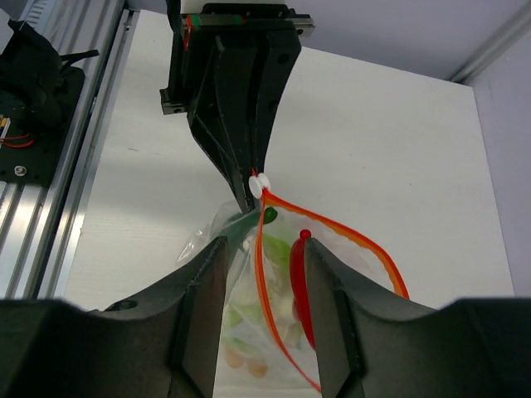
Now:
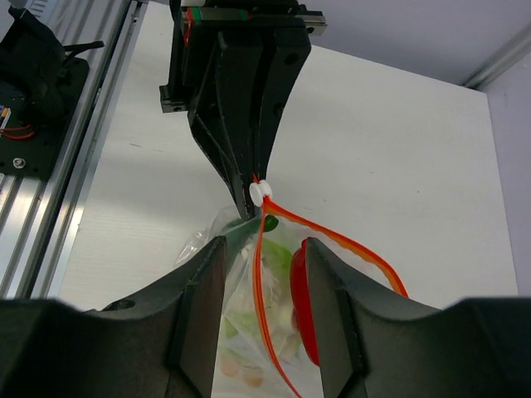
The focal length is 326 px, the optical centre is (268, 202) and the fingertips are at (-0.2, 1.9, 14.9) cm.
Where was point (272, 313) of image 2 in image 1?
[274, 304]
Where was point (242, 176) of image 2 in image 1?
[242, 170]
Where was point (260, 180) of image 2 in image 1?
[259, 173]
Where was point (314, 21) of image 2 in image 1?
[303, 23]
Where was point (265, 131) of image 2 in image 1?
[262, 127]
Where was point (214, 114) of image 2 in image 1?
[213, 114]
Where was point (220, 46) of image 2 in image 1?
[218, 48]
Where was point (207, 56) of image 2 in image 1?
[205, 59]
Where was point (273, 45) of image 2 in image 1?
[266, 46]
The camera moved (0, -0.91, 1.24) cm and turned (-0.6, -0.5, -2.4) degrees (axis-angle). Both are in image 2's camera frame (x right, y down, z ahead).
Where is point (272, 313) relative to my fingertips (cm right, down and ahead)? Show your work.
Match in image 1: (274, 304)
Lens distortion: small
Corrected for the turn = (274, 304) rotated by (0.6, 0.5, 2.4) degrees = (273, 300)
Parallax in y = 300 - 313 = -13 px
Pixels from centre = 300 - 202 = 98 px
Depth = (focal length * move down - pixels from centre * move ahead) / parallax = (326 * (-0.91) - 98 * 1.24) / (-13) = (-296.66 - 121.52) / (-13) = -418.18 / (-13) = 32.2 cm
Right of the camera = (x - centre x) * depth / focal length = (272 - 268) * 32.2 / 326 = 0.4 cm
Down from the camera = (y - centre y) * depth / focal length = (313 - 202) * 32.2 / 326 = 11.0 cm
From the fingertips = (right, down, depth) - fingertips = (0.4, 11.0, 32.2) - (-0.2, 1.9, 14.9) = (0.6, 9.1, 17.3) cm
Would closing now pinch that exact spot? no
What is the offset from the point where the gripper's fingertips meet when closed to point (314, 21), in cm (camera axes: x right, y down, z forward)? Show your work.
Match in image 1: (303, 23)
Lens distortion: small
Corrected for the turn = (303, 23) rotated by (0.6, 0.5, 2.4) degrees = (314, 20)
Parallax in y = 20 - 21 = -1 px, too small to triangulate
Depth by eye: about 17.6 cm
Right of the camera = (x - centre x) * depth / focal length = (314 - 268) * 17.6 / 326 = 2.5 cm
Down from the camera = (y - centre y) * depth / focal length = (21 - 202) * 17.6 / 326 = -9.8 cm
From the fingertips = (right, down, depth) - fingertips = (2.5, -9.8, 17.6) - (-0.2, 1.9, 14.9) = (2.7, -11.7, 2.7) cm
Would closing now pinch that exact spot? no
